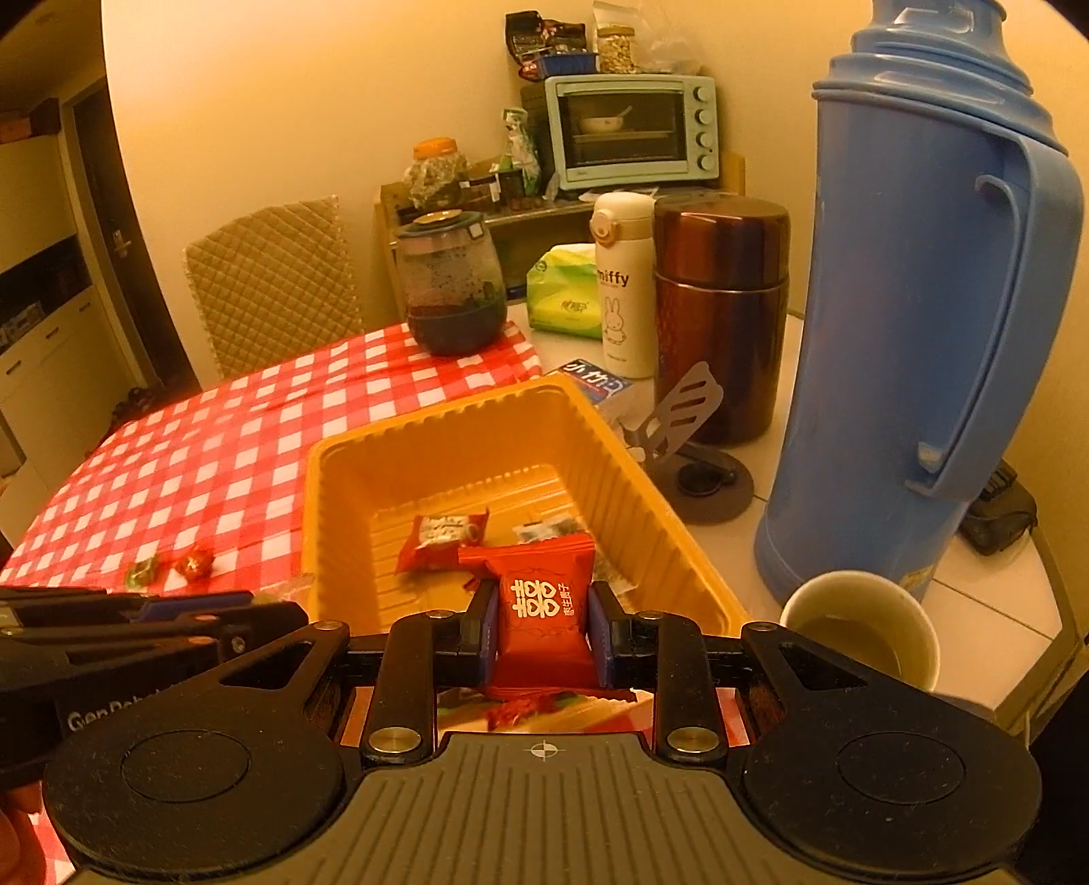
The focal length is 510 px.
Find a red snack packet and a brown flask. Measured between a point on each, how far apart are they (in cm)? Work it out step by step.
Red snack packet: pixel (433, 545), depth ≈ 32.8 cm
Brown flask: pixel (723, 250), depth ≈ 32.1 cm
Difference across the image ≈ 28.7 cm
Depth difference = 32.8 - 32.1 = 0.7 cm
Straight-line distance = sqrt(difference across the image^2 + depth difference^2) = sqrt(28.7^2 + 0.7^2) = 28.7 cm
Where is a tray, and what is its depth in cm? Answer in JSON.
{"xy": [527, 453], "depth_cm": 41.3}
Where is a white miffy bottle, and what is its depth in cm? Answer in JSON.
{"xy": [621, 222], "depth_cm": 41.2}
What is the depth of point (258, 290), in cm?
106.7
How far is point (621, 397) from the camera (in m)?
0.45
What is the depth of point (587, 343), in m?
0.59
